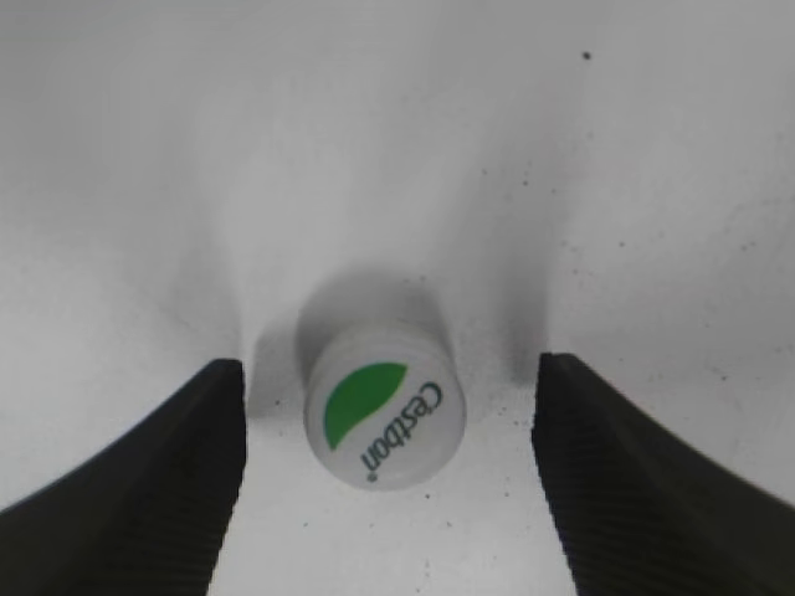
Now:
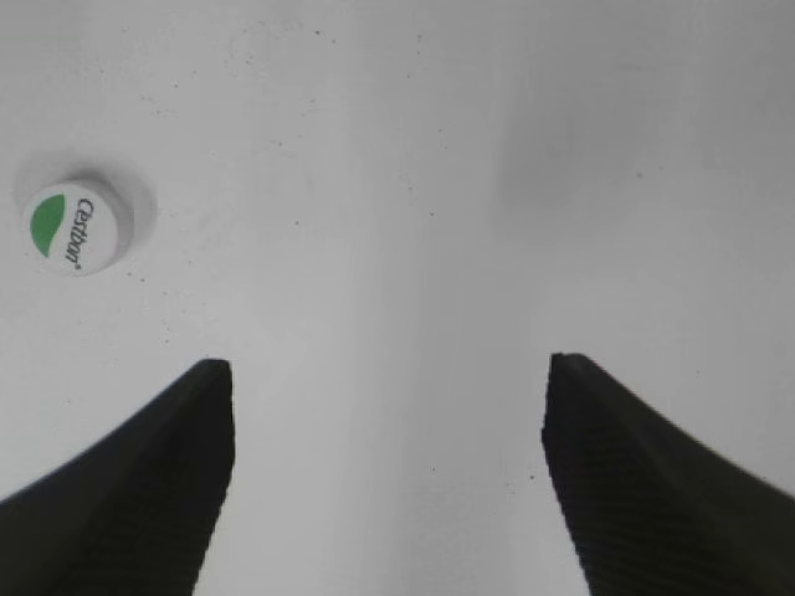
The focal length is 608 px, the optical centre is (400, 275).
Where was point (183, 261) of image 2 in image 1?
[501, 492]
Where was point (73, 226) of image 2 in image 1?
[397, 418]
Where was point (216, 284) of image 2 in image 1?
[531, 540]
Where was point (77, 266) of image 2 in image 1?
[372, 476]
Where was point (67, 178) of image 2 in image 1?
[398, 321]
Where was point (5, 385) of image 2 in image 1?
hidden
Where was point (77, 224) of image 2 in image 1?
[405, 416]
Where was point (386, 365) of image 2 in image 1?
out of view
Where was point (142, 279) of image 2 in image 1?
[428, 498]
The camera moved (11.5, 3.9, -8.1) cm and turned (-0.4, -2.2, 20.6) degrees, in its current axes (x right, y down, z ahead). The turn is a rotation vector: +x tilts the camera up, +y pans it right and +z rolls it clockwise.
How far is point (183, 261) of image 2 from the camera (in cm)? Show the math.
Same point in image 1: (501, 492)
Lens distortion: small
Corrected for the turn = (501, 492) rotated by (0.4, 2.2, -20.6) degrees = (594, 435)
Disparity in x = 594 - 183 = 411 px
Pixels from centre = 594 - 400 = 194 px
Depth = (focal length * move right - pixels from centre * move ahead) / disparity = (608 * 11.5 - 194 * (-8.1)) / 411 = (6992 - (-1571.4)) / 411 = 8563.4 / 411 = 20.8 cm
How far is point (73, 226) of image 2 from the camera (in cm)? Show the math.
Same point in image 1: (397, 418)
Lens distortion: small
Corrected for the turn = (397, 418) rotated by (0.4, 2.2, -20.6) degrees = (470, 402)
Disparity in x = 470 - 73 = 397 px
Pixels from centre = 470 - 400 = 70 px
Depth = (focal length * move right - pixels from centre * move ahead) / disparity = (608 * 11.5 - 70 * (-8.1)) / 397 = (6992 - (-567)) / 397 = 7559 / 397 = 19.0 cm
